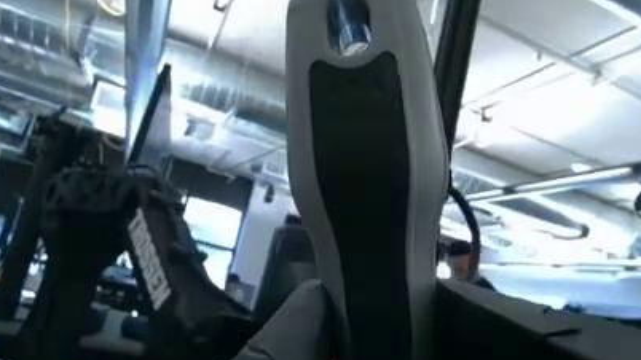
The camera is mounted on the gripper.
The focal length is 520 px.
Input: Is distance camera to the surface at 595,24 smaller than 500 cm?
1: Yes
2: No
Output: 1
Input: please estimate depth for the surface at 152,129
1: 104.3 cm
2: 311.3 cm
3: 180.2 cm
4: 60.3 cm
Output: 1
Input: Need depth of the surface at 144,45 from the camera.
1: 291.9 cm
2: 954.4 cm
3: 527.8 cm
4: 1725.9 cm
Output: 1
